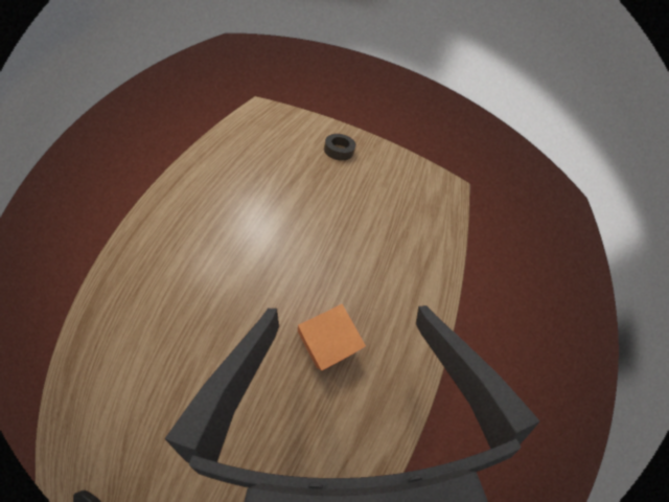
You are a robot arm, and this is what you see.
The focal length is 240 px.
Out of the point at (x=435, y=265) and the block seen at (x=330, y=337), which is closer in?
The block seen at (x=330, y=337).
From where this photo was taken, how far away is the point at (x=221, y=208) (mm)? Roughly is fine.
Around 303 mm.
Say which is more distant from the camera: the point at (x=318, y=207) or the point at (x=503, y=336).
The point at (x=503, y=336).
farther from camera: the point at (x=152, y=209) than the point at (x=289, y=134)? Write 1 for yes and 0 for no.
0
